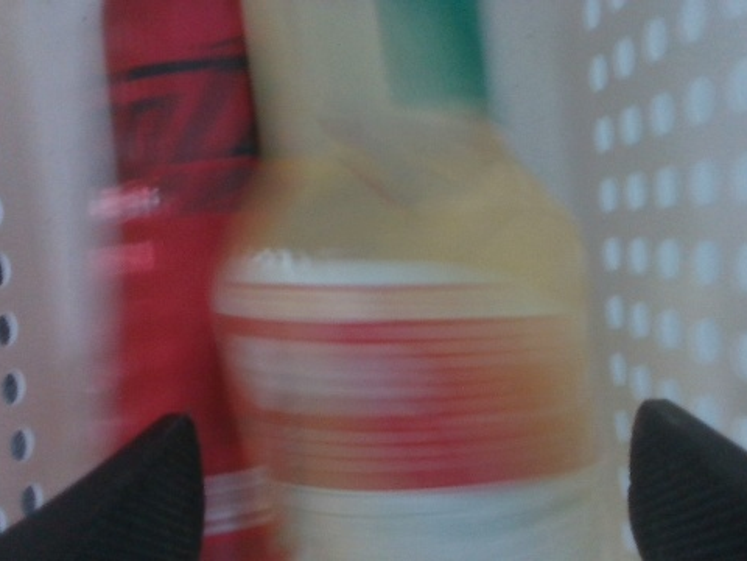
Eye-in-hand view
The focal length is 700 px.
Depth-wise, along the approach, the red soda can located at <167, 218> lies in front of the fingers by 5.4cm.
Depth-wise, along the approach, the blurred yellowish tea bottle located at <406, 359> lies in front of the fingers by 4.9cm.
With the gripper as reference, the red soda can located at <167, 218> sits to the left.
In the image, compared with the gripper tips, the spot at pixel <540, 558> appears lower.
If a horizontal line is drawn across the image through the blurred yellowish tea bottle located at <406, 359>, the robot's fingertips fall below it.
